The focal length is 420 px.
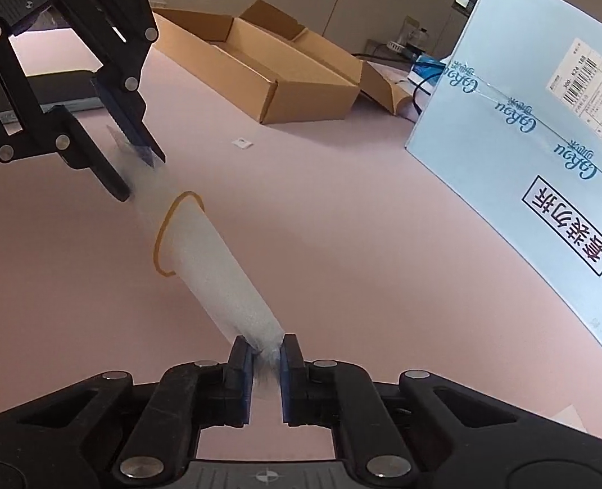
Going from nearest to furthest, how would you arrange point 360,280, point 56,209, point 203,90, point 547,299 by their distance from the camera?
point 56,209 → point 360,280 → point 547,299 → point 203,90

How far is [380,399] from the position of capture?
8.4 cm

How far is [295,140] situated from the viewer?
43.5 centimetres

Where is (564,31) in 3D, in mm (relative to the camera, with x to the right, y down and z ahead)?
(295, -230, 350)

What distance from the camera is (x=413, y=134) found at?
53.1 cm

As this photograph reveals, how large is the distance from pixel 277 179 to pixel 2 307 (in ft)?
0.802

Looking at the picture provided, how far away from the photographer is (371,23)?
228.7cm

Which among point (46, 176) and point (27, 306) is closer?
point (27, 306)

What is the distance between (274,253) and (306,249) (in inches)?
1.07

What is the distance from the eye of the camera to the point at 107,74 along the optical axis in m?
0.165

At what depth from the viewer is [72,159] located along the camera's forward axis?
168 millimetres

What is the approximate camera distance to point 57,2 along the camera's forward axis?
0.136 meters

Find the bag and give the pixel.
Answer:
(215,263)

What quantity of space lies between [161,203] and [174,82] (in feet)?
1.032

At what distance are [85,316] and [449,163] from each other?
45.0 cm

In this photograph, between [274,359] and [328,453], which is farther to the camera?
[328,453]

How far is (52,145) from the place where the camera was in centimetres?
15.6

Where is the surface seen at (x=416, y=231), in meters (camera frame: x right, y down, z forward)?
(0.108, -0.012, 0.383)
